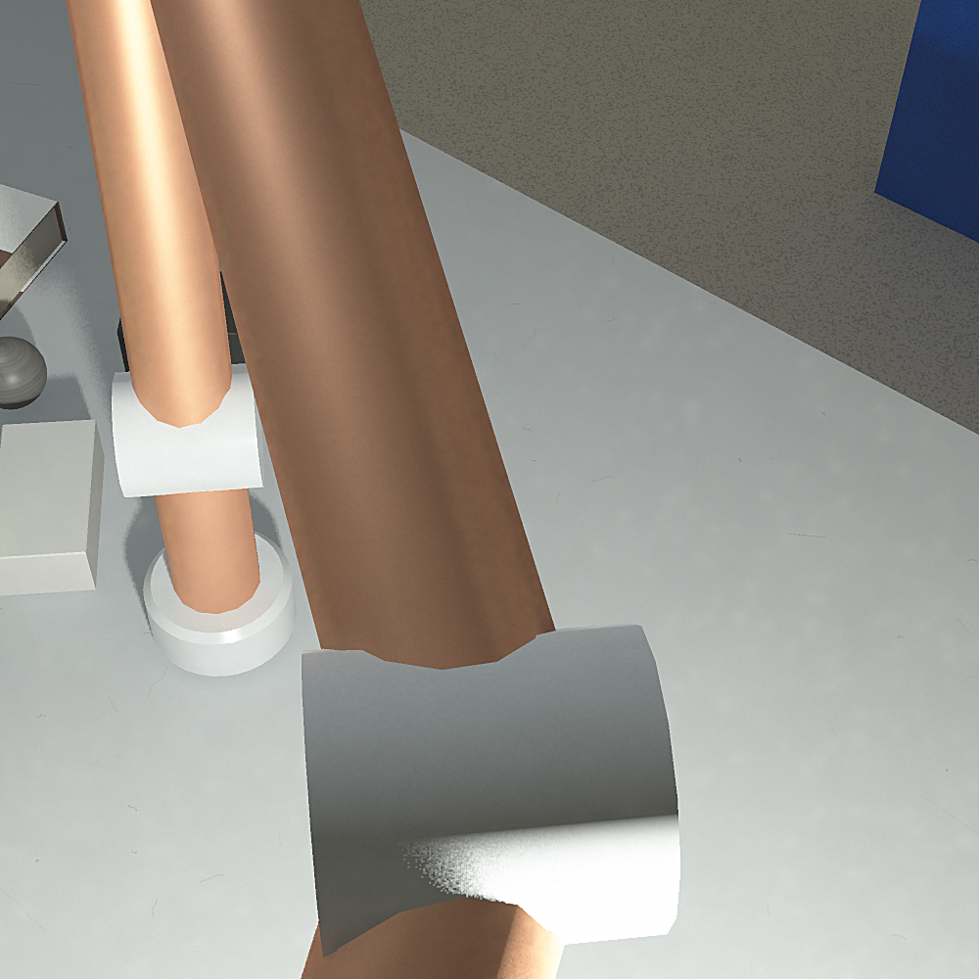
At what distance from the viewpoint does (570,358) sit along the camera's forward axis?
3.200ft

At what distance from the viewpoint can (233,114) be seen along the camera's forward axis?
328 mm

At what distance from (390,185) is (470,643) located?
92 mm

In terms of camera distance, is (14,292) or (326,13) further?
(14,292)

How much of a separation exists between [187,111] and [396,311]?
6.7 centimetres

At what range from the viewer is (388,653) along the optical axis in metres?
0.292

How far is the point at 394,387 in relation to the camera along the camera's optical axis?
30.6 cm

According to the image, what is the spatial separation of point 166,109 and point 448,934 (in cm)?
42.7

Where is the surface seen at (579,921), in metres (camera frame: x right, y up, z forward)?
(0.015, -0.072, 0.285)

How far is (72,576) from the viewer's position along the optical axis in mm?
857

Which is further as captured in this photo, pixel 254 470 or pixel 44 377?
pixel 44 377

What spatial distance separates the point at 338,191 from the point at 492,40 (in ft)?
7.847

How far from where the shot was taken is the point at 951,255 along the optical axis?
7.670 ft

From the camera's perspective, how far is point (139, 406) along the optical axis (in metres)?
0.720

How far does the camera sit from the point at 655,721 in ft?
0.921

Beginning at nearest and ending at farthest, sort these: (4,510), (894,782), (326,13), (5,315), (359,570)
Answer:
(359,570)
(326,13)
(894,782)
(4,510)
(5,315)

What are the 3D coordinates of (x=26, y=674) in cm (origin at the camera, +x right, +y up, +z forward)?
(-22.5, -9.0, 83.6)
